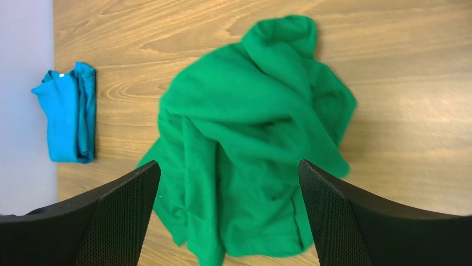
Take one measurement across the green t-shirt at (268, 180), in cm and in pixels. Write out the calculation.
Physical size: about 25.0 cm
Endpoints: (202, 57), (306, 250)
Size in pixels = sqrt((306 - 202)^2 + (250 - 57)^2) = 219 px
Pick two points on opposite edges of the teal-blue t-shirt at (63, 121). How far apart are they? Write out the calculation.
Physical size: about 19.5 cm
Endpoints: (63, 74), (63, 162)
Size in pixels = 162 - 74 = 88 px
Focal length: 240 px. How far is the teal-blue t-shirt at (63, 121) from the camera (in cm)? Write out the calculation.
Depth = focal length * physical size / size in pixels = 240 * 19.5 / 88 = 53.2 cm
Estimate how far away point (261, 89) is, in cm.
22.8
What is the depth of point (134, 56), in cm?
44.5
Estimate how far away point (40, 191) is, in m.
0.63
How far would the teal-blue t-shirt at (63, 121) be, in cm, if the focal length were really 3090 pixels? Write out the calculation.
Depth = focal length * physical size / size in pixels = 3090 * 19.5 / 88 = 684.7 cm
